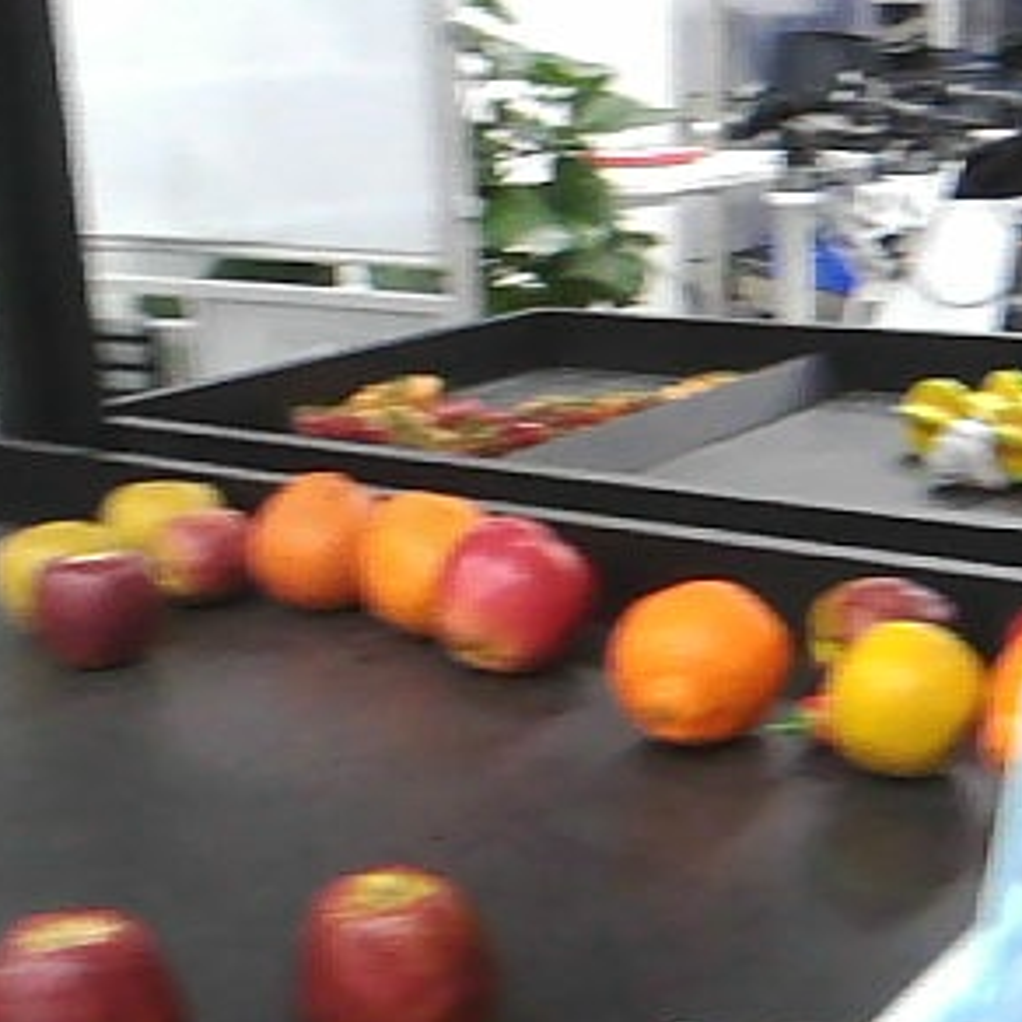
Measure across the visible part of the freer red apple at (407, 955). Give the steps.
Actual size ≈ 6.7 cm
Opposite edges: (299, 977), (488, 939)
Size in the image = √((488 − 299)² + (977 − 939)²) = 193 px
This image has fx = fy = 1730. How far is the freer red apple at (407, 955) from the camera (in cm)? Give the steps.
Distance from the camera = focal length × actual size ÷ size in the image = 1730 × 6.7 ÷ 193 = 60.1 cm
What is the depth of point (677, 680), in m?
0.921
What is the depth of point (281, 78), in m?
2.081
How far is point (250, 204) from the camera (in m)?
2.183
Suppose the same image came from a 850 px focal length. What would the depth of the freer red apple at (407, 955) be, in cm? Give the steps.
Distance from the camera = focal length × actual size ÷ size in the image = 850 × 6.7 ÷ 193 = 29.5 cm
